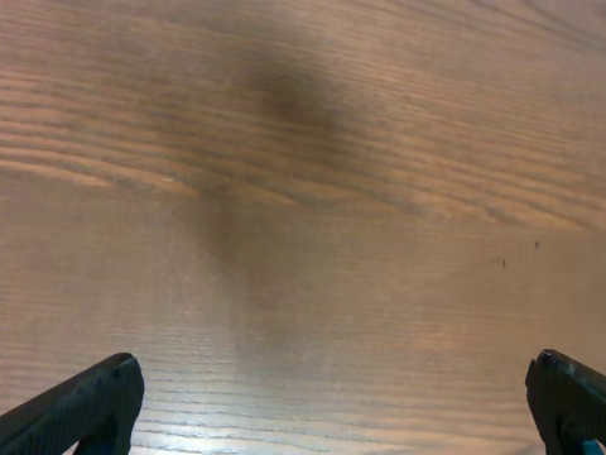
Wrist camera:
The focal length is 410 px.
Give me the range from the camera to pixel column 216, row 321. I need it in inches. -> 11.9in
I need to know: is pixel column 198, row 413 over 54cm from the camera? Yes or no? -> no
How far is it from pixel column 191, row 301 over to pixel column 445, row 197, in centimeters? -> 22.2cm
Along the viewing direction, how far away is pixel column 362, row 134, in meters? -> 0.347m
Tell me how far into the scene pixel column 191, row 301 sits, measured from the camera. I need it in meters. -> 0.302m
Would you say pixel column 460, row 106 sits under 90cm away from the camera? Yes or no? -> yes
